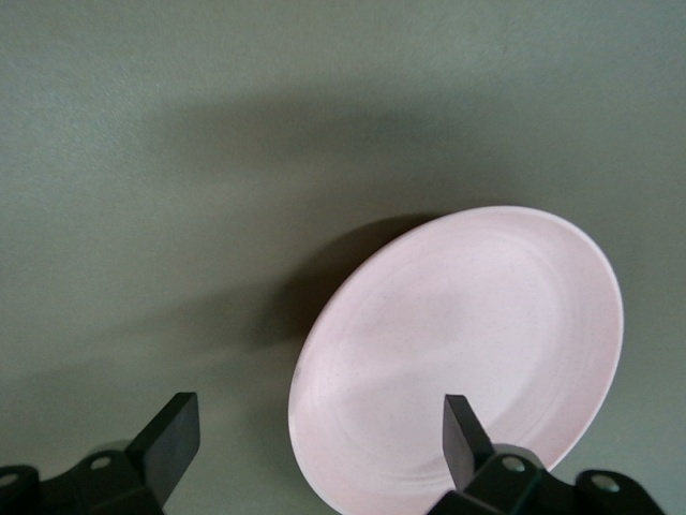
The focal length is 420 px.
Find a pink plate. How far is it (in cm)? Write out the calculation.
Position in the image: (491, 305)
Edge pixels: (288, 418), (619, 297)
Span in pixels = sqrt((619 - 288)^2 + (418 - 297)^2) = 352 px
Actual span ≈ 19.2 cm
Depth = focal length * actual span / span in pixels = 420 * 19.2 / 352 = 22.9 cm
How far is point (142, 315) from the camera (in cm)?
19.8
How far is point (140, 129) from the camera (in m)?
0.174
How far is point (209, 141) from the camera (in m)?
0.182
